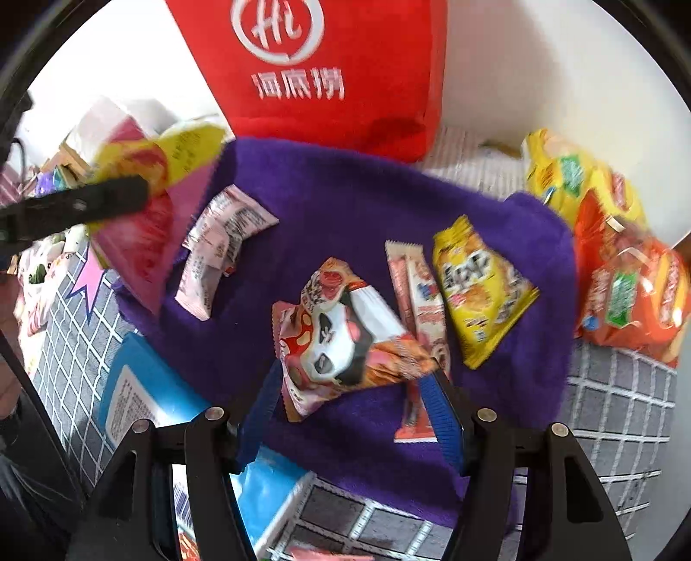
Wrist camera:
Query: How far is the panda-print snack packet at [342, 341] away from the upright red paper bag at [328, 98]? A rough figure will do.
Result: They're about 19 centimeters apart.
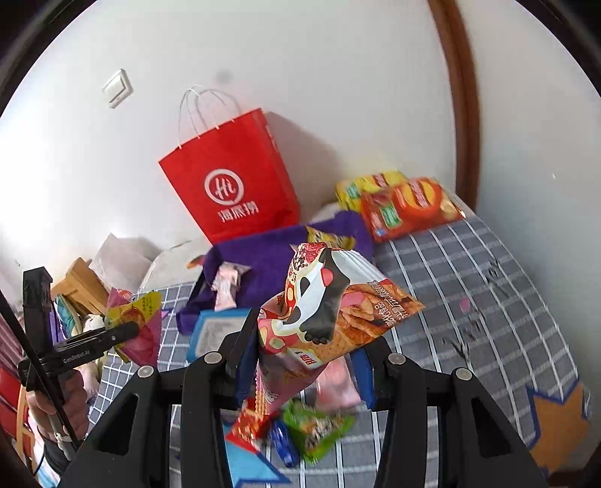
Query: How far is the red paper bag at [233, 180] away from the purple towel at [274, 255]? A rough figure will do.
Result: They're about 17 centimeters apart.
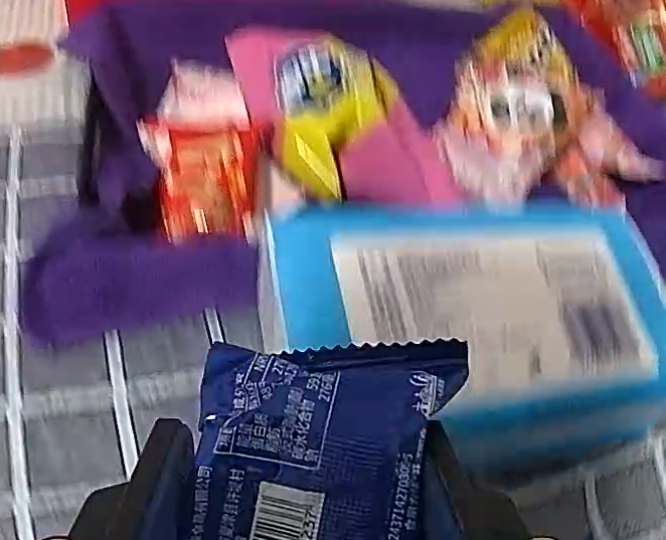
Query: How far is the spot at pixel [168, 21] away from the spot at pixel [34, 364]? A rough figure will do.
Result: They're about 22 centimeters apart.
